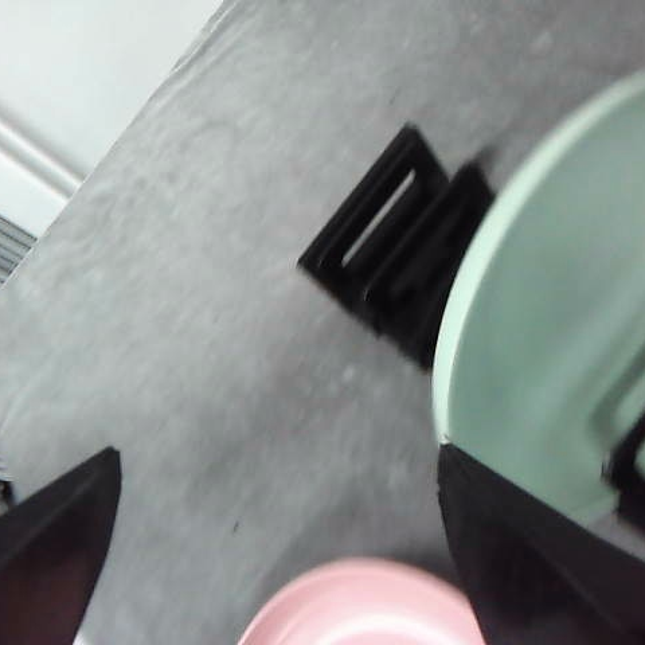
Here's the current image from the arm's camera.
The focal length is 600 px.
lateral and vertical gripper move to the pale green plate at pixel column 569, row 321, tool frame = right 12.9 centimetres; down 2.6 centimetres
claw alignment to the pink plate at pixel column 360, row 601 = right 4.9 centimetres; down 21.1 centimetres
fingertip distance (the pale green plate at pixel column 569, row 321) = 19.6 centimetres
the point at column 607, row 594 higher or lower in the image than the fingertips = lower
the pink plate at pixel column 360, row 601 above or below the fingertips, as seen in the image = below
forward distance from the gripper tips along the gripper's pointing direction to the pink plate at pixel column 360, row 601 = 16.9 centimetres
